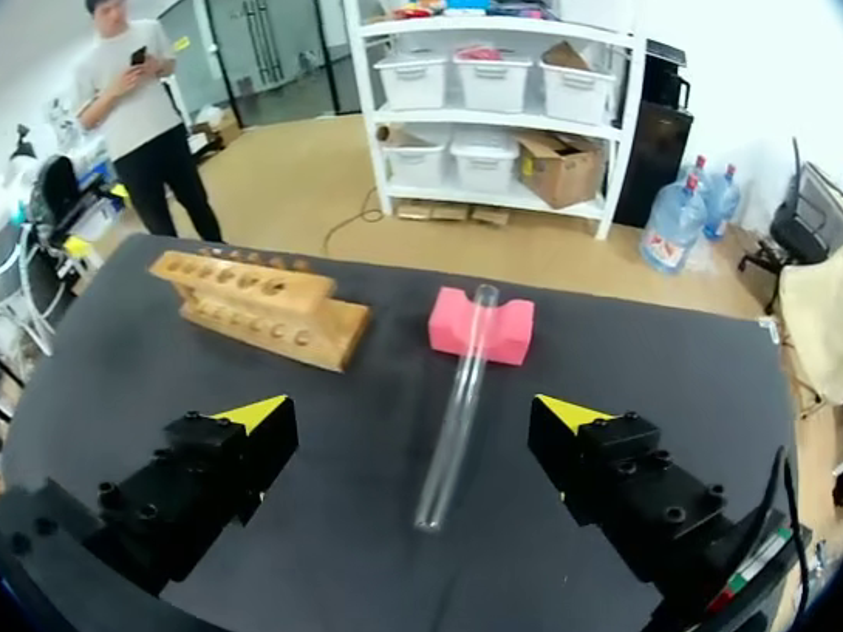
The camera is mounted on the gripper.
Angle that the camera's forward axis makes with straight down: 38 degrees
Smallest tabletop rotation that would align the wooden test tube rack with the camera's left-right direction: 16 degrees
